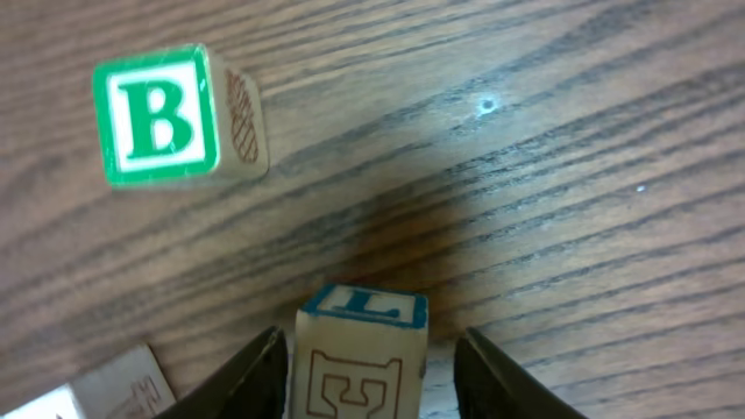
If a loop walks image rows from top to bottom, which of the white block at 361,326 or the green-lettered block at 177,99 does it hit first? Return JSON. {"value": "the green-lettered block"}
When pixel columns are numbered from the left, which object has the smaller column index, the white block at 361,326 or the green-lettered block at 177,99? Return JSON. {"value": "the green-lettered block"}
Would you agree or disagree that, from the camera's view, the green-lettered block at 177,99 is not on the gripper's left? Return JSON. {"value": "disagree"}
